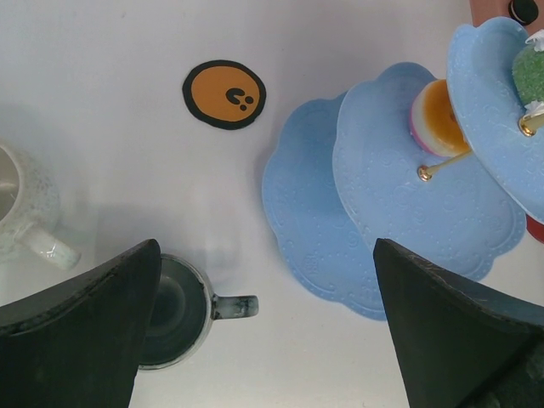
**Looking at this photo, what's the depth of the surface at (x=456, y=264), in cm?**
Depth: 30.9 cm.

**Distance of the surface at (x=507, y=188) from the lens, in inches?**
About 8.2 in from the camera.

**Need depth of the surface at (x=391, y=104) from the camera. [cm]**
The depth is 32.9 cm.

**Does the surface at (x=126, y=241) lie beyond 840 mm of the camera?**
no

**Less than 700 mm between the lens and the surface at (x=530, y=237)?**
yes

